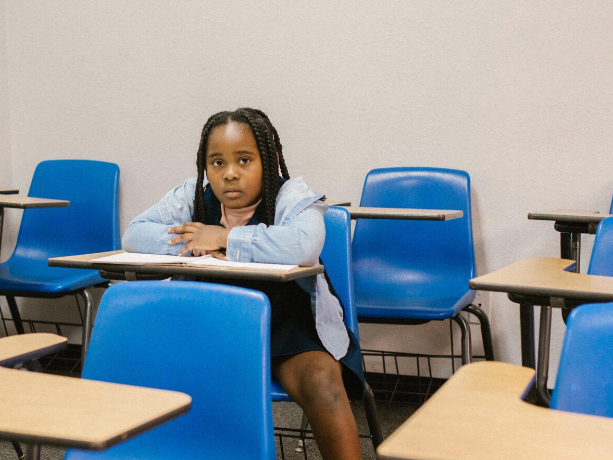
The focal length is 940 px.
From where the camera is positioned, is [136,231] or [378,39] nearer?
[136,231]

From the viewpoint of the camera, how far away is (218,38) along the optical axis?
391 cm

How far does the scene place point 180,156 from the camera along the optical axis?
4.00m

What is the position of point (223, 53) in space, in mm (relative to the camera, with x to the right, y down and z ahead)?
(-348, -730, 3913)

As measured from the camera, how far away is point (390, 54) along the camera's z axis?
147 inches

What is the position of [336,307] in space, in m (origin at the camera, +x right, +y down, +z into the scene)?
(0.07, 0.19, 2.28)

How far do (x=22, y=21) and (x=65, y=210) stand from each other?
3.01 ft

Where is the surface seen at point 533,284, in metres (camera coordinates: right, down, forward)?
(0.49, 0.12, 2.11)

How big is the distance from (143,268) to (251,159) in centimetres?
51

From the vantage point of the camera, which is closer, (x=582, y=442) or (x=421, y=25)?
(x=582, y=442)

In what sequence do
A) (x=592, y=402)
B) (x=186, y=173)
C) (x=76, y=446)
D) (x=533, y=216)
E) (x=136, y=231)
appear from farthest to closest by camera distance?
(x=186, y=173) → (x=533, y=216) → (x=136, y=231) → (x=592, y=402) → (x=76, y=446)

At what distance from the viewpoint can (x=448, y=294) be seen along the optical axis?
3.39 metres

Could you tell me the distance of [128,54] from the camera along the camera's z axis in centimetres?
401

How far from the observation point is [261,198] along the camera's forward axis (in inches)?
98.1

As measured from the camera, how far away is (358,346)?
7.59ft

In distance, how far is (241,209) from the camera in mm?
2493

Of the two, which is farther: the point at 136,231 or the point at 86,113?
the point at 86,113

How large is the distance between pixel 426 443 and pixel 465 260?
95.3 inches

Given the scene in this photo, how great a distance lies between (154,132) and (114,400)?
287 cm

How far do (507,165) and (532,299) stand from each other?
4.75 ft

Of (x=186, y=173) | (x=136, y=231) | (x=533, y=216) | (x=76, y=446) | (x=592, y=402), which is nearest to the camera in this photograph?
(x=76, y=446)

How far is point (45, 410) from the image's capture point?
47.6 inches

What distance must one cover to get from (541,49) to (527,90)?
0.15m
